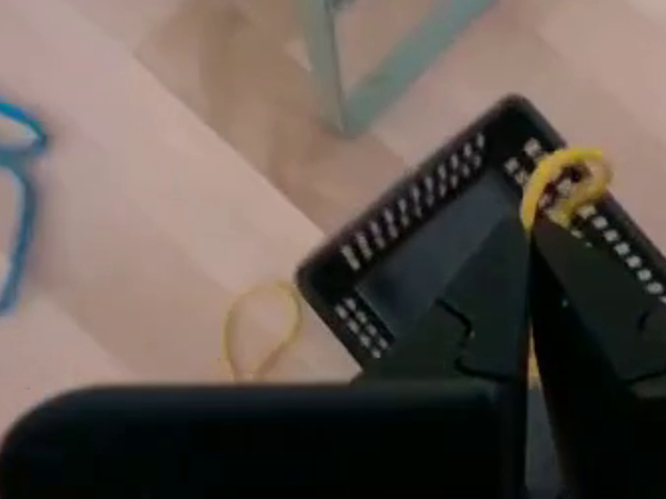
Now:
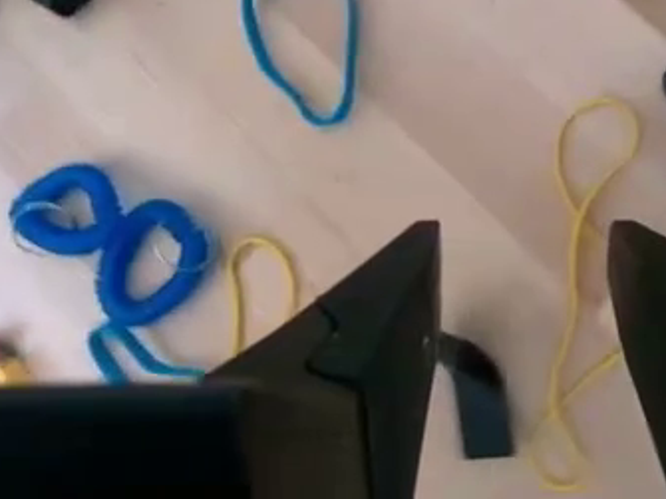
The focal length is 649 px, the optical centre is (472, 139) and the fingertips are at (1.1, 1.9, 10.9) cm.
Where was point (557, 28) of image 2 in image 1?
[231, 223]
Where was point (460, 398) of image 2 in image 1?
out of view
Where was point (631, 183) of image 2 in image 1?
[290, 359]
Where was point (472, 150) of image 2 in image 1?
[143, 335]
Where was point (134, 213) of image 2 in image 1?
out of view
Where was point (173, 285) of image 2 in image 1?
out of view
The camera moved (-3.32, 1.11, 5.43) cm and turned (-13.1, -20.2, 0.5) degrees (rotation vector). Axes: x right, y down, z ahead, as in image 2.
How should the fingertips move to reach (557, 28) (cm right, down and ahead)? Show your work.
Match in image 1: (231, 223)
Lens distortion: small
With the camera's turn undone = (231, 223) rotated by (13.1, 20.2, -0.5) degrees = (471, 73)
Shift in x = 471 - 557 = -86 px
Pixels from centre = 471 - 472 = -1 px
Depth = (focal length * move right - pixels from centre * move ahead) / shift = (649 * (-3.32) - (-1) * 5.43) / (-86) = (-2154.68 - (-5.43)) / (-86) = -2149.25 / (-86) = 25.0 cm
Right of the camera = (x - centre x) * depth / focal length = (557 - 472) * 25.0 / 649 = 3.3 cm
Down from the camera = (y - centre y) * depth / focal length = (28 - 139) * 25.0 / 649 = -4.3 cm
From the fingertips = (right, down, depth) - fingertips = (3.3, -4.3, 25.0) - (1.1, 1.9, 10.9) = (2.2, -6.2, 14.1) cm
Between the fingers? no
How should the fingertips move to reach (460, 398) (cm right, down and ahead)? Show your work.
Match in image 1: out of view, so can't triangulate
Estimated depth ~ 24.0 cm
Right of the camera = (x - centre x) * depth / focal length = (460 - 472) * 24.0 / 649 = -0.4 cm
Down from the camera = (y - centre y) * depth / focal length = (398 - 139) * 24.0 / 649 = 9.6 cm
From the fingertips = (right, down, depth) - fingertips = (-0.4, 9.6, 24.0) - (1.1, 1.9, 10.9) = (-1.5, 7.7, 13.1) cm
Between the fingers? no
